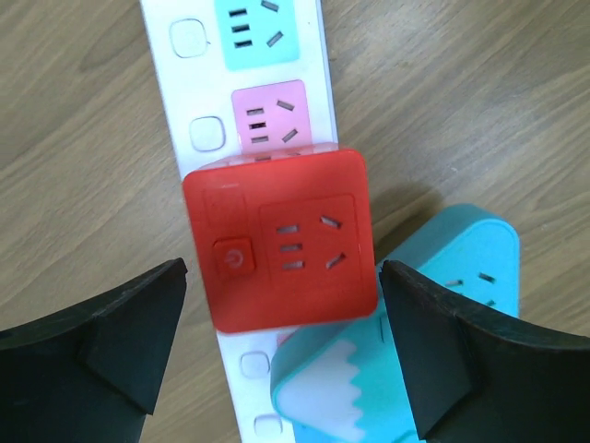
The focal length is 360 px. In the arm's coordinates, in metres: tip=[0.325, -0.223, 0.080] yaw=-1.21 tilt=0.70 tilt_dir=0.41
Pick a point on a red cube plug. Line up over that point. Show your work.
Red cube plug: pixel (281, 240)
Spot straight below the gripper: (283, 265)
Offset right in the picture: about 0.002 m
Offset up in the picture: about 0.017 m
Picture right, in the arm's axes = (cos(yaw), sin(yaw)) = (cos(-1.21), sin(-1.21)) = (0.353, -0.936)
Picture up, in the arm's axes = (-sin(yaw), cos(yaw)) = (0.936, 0.353)
Move = offset right * picture right + offset up * picture up = 0.002 * (0.353, -0.936) + 0.017 * (0.936, 0.353) = (0.017, 0.004) m
New position = tip + move = (0.325, -0.223) + (0.017, 0.004) = (0.342, -0.219) m
Distance to move = sqrt(0.017^2 + 0.004^2) = 0.017 m
Already lined up (within 0.02 m)? 0.017 < 0.02, so yes
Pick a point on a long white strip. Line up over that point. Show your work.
Long white strip: pixel (198, 92)
Spot straight below the gripper: (283, 265)
Offset right in the picture: about -0.040 m
Offset up in the picture: about 0.074 m
Picture right, in the arm's axes = (cos(yaw), sin(yaw)) = (cos(-1.21), sin(-1.21)) = (0.353, -0.936)
Picture up, in the arm's axes = (-sin(yaw), cos(yaw)) = (0.936, 0.353)
Move = offset right * picture right + offset up * picture up = -0.040 * (0.353, -0.936) + 0.074 * (0.936, 0.353) = (0.055, 0.064) m
New position = tip + move = (0.325, -0.223) + (0.055, 0.064) = (0.380, -0.159) m
Distance to move = sqrt(0.055^2 + 0.064^2) = 0.084 m
Already lined up (within 0.02 m)? 0.084 >= 0.02, so no
